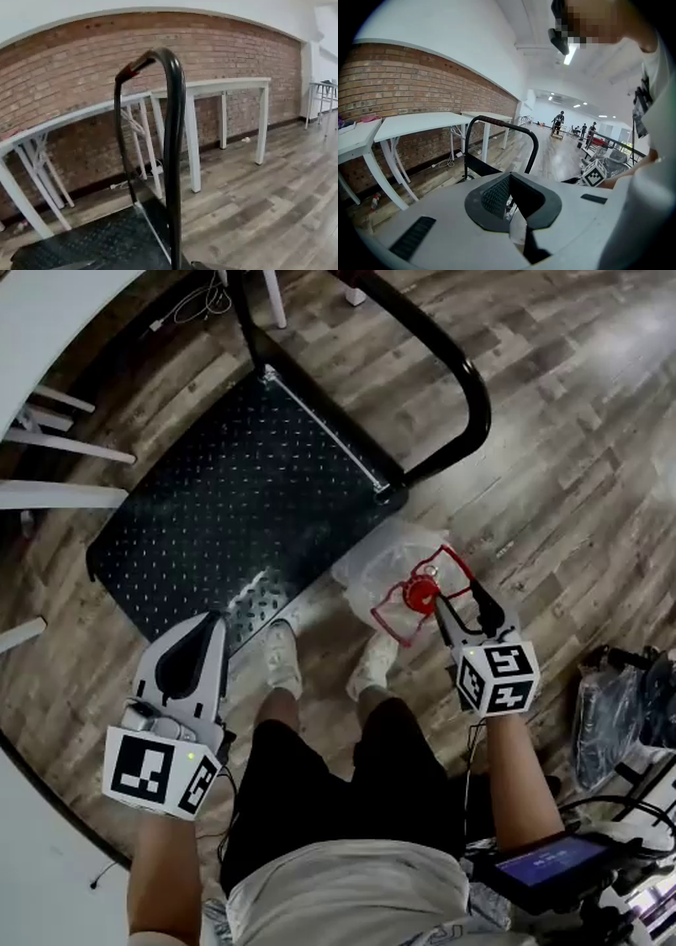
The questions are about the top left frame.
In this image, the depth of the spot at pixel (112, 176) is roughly 1391 millimeters.
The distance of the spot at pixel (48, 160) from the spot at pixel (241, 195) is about 1452 millimeters.
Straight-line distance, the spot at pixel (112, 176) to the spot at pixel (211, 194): 895 millimeters.
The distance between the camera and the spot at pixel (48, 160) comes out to 1015 millimeters.
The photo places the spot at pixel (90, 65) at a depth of 1178 millimeters.
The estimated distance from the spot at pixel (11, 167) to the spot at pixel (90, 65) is 1062 millimeters.
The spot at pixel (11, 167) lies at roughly 960 millimeters from the camera.
